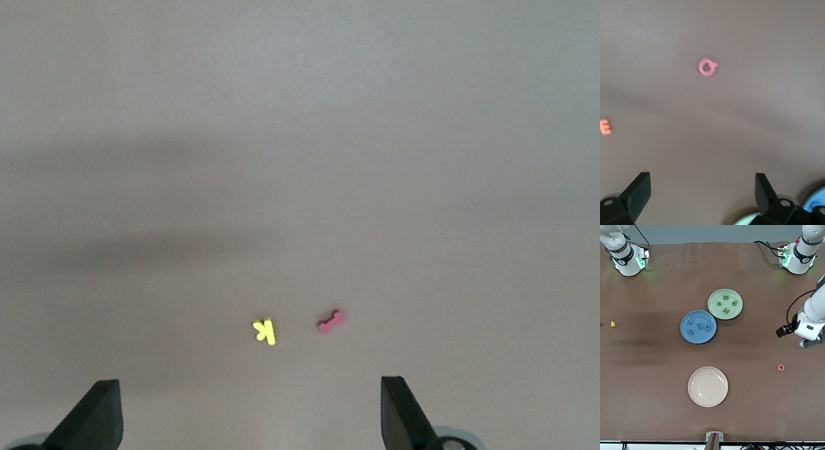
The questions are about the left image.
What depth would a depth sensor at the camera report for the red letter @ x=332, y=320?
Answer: ~53.7 centimetres.
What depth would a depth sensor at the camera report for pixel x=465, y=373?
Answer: ~59.7 centimetres.
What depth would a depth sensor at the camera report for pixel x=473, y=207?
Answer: ~52.9 centimetres.
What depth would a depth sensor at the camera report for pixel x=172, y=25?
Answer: ~42.5 centimetres.
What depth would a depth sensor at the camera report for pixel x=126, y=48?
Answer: ~42.5 centimetres.
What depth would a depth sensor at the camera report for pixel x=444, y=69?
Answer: ~47.7 centimetres.
